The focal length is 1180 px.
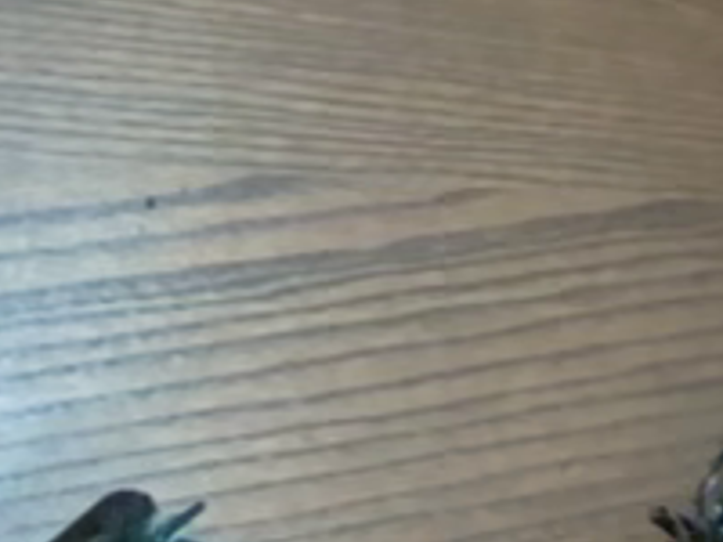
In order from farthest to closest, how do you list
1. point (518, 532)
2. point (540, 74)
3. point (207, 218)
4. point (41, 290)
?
point (540, 74) → point (518, 532) → point (207, 218) → point (41, 290)

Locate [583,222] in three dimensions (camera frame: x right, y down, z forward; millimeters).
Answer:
(78, -17, 407)

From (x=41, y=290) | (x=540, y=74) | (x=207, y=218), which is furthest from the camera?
(x=540, y=74)

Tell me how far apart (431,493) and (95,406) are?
103mm

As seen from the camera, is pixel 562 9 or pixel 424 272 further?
pixel 562 9

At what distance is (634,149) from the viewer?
0.425 m

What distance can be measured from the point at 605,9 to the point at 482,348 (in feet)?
0.482

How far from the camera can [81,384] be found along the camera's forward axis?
0.318 metres

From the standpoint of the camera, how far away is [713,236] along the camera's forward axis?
1.421ft

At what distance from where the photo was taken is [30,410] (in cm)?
31.1

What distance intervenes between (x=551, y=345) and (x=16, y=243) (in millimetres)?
172

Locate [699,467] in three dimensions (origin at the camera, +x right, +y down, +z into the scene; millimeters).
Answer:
(117, 67, 405)

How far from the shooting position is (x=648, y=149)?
1.403 feet

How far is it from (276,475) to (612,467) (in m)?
0.118

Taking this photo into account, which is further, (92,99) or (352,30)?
(352,30)

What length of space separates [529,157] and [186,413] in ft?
0.491

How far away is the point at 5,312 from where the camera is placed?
313mm

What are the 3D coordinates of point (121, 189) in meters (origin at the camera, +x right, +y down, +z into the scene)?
(-0.066, -0.023, 0.333)

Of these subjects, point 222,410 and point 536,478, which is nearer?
point 222,410

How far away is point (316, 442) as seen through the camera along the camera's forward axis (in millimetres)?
344

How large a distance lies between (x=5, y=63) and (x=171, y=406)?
104mm

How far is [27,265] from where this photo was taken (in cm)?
31.8

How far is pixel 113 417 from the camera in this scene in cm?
32.0
